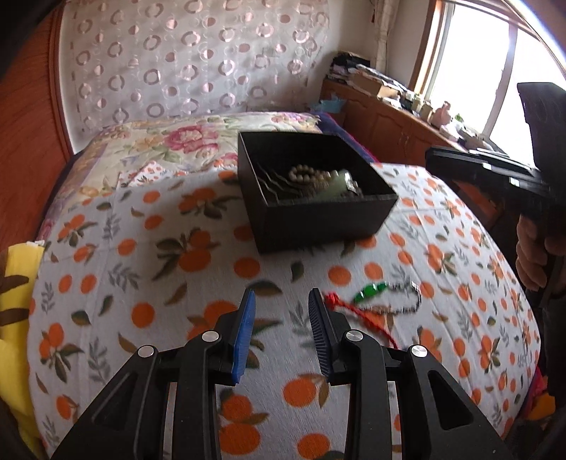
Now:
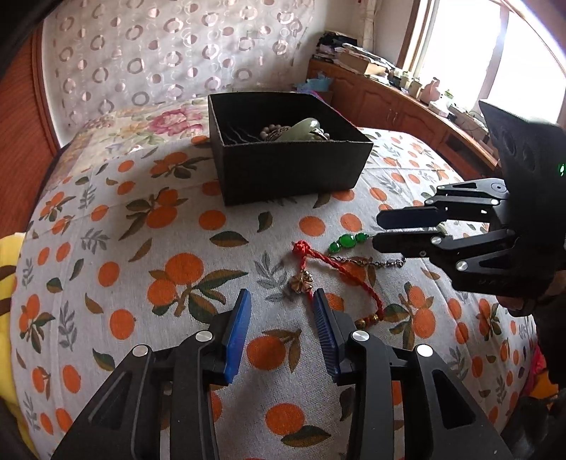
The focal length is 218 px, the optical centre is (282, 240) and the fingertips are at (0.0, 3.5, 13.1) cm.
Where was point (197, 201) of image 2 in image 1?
[231, 246]
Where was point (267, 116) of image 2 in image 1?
[295, 157]
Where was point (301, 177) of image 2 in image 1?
[332, 230]
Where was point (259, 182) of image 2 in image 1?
[295, 235]
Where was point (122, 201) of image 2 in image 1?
[151, 238]
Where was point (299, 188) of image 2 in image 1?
[328, 237]
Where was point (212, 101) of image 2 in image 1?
[243, 139]
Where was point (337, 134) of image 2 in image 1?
[365, 185]
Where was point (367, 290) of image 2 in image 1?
[386, 335]
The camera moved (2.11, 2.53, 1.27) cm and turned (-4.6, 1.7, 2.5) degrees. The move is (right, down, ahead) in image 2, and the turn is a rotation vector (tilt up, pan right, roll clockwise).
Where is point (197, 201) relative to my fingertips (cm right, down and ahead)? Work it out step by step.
Match in image 1: (231, 246)
Lens distortion: too large to triangulate
Depth by eye ≈ 17.1 cm
Right of the camera ≈ -7.1 cm
Down from the camera ≈ -3.3 cm
Offset = (right, down, depth) − fingertips = (-7.1, -3.3, 17.1) − (0.0, 3.5, 13.1) = (-7.1, -6.8, 4.0) cm
Would the fingertips close on that exact spot? no
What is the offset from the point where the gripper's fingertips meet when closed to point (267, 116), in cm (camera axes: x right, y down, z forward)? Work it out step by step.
Match in image 1: (295, 157)
Lens distortion: too large to triangulate
Depth by eye ≈ 22.7 cm
Right of the camera ≈ -1.8 cm
Down from the camera ≈ -14.7 cm
Offset = (right, down, depth) − fingertips = (-1.8, -14.7, 22.7) − (0.0, 3.5, 13.1) = (-1.8, -18.2, 9.6) cm
Would the fingertips close on that exact spot? no
